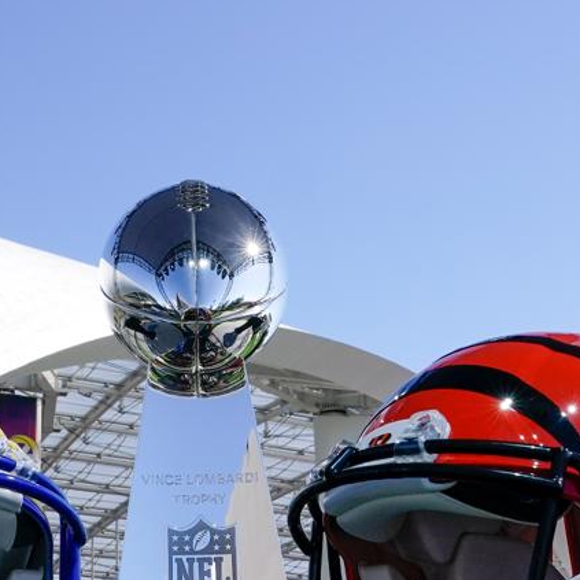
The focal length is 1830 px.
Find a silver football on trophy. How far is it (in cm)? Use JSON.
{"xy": [194, 287], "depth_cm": 159.7}
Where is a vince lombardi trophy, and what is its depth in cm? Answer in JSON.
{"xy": [188, 486], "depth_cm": 162.9}
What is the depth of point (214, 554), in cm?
159.9
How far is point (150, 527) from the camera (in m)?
1.606
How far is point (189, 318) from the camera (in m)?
1.612
